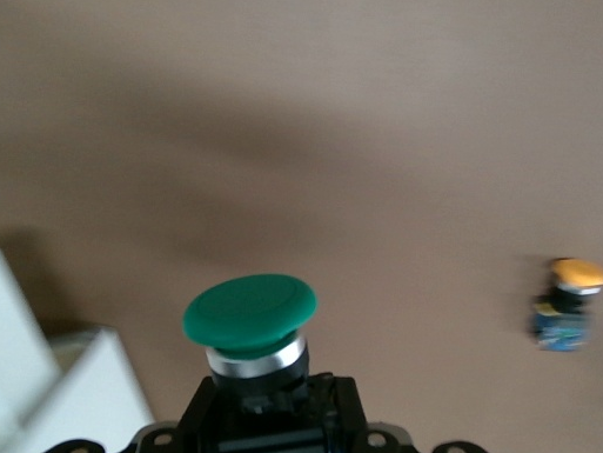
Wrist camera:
- In this image, which is closer: the green-capped button at (250, 311) or the spot at pixel (132, 15)? Answer in JSON.
- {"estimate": "green-capped button at (250, 311)"}
- In this image, which is closer: the spot at pixel (223, 444) or the spot at pixel (381, 5)? Answer in JSON.
- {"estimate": "spot at pixel (223, 444)"}
- In this image, which is closer: the spot at pixel (565, 55) or the spot at pixel (417, 386)? Answer in JSON.
- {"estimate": "spot at pixel (565, 55)"}
